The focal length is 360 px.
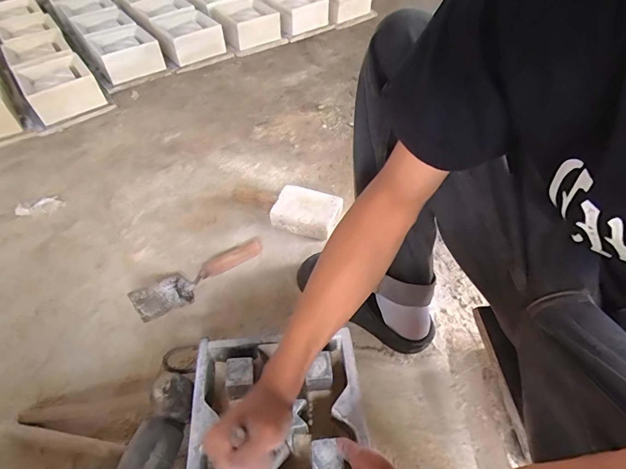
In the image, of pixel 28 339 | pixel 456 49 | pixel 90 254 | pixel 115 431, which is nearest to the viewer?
pixel 456 49

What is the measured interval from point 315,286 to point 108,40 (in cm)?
137.6

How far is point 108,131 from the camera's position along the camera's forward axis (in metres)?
1.109

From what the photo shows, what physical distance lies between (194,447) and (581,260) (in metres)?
0.484

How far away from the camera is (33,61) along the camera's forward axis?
3.783 feet

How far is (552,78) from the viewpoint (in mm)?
220

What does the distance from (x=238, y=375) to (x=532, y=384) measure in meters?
0.360

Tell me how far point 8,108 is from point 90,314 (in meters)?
0.755

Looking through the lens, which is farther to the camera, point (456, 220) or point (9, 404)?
point (9, 404)

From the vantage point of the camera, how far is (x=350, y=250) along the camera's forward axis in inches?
15.31

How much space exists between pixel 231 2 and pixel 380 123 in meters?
1.511

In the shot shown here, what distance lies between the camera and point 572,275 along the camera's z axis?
0.336 metres

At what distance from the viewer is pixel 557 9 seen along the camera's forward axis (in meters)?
0.202

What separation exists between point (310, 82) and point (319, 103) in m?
0.154

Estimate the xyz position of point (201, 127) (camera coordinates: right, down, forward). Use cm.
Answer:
(-34.7, -33.3, 112.8)

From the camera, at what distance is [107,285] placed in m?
0.738

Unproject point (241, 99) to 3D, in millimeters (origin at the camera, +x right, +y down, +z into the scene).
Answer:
(-248, -471, 1266)

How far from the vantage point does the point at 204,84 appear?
4.328 ft

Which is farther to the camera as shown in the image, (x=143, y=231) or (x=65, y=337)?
(x=143, y=231)

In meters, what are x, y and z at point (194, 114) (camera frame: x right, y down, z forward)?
(-0.385, -0.392, 1.181)

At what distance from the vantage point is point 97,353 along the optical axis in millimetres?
663

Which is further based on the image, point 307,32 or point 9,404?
point 307,32

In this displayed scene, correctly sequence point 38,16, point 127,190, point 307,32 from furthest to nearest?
point 307,32 → point 38,16 → point 127,190
